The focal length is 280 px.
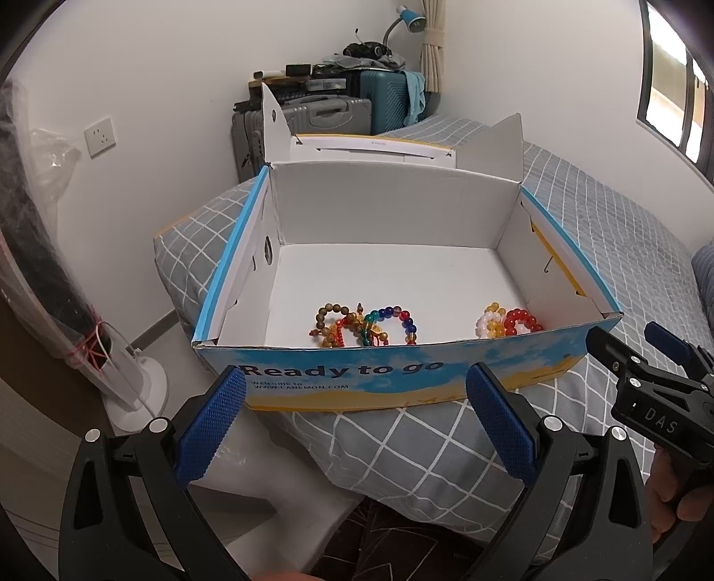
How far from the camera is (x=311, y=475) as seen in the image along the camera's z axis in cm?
63.0

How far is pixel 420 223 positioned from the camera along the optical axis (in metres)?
0.35

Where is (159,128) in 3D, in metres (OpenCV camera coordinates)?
(-0.573, -0.485, 0.541)

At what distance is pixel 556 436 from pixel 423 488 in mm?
197

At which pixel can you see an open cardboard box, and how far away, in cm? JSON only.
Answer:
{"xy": [401, 380], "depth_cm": 17.3}

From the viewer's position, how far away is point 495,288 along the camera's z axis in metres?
0.33

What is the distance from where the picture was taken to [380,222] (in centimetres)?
34.4

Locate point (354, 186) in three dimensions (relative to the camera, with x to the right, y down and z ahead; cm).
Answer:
(-0.1, -12.5, 30.4)

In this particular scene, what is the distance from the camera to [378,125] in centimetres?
90.6

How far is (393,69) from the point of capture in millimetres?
844

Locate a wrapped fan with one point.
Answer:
[111, 352]

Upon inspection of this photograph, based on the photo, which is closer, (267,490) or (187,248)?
(187,248)

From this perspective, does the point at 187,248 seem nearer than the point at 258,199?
No

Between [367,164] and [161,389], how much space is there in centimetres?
90.2

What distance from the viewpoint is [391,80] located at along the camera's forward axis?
31.76 inches

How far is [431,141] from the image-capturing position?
86.1 cm

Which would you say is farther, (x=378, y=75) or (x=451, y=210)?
(x=378, y=75)

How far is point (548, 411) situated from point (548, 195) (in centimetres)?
72.9

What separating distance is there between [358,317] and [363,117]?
85.8 cm
